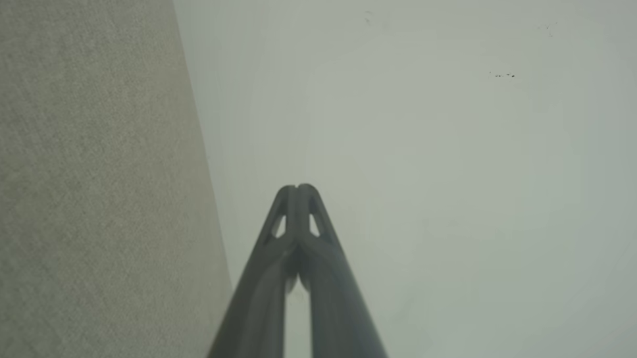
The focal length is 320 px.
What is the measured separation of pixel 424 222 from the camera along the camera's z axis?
75.4 centimetres

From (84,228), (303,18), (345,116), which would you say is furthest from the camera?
(345,116)

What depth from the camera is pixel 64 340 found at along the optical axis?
172mm

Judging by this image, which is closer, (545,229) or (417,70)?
(417,70)

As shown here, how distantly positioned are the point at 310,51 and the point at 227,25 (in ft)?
0.464

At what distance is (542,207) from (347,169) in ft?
1.393

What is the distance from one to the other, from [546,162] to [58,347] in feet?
2.538

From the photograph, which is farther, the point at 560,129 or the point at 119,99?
the point at 560,129

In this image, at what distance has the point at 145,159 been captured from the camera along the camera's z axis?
249mm

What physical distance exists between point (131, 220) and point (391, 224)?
2.033ft

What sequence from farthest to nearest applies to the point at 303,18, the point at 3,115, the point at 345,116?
1. the point at 345,116
2. the point at 303,18
3. the point at 3,115

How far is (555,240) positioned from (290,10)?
74.1 centimetres

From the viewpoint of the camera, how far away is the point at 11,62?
13.5cm

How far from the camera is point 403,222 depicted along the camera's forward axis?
0.756 m

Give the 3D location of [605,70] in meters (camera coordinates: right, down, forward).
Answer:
(0.496, -0.188, 0.542)

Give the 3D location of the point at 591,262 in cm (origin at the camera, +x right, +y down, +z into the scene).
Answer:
(64.9, 20.0, 75.8)

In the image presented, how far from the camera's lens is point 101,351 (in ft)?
0.664

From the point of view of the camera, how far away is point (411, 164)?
66.8cm

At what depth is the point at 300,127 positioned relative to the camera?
61.9cm

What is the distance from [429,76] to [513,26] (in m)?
0.147

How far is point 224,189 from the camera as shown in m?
0.699

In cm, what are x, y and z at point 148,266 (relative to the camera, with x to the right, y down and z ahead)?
(-13.9, 7.1, 25.7)

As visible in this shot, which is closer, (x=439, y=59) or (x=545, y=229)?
(x=439, y=59)
